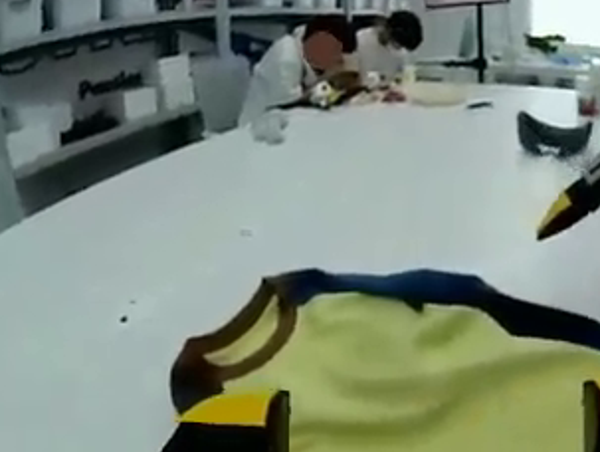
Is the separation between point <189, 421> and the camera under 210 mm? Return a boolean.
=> true
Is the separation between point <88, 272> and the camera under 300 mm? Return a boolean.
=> false
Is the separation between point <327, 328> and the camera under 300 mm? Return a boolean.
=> false
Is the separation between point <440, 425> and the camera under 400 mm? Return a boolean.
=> true
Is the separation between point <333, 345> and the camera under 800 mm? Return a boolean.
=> true
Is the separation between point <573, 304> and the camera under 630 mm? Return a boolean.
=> true
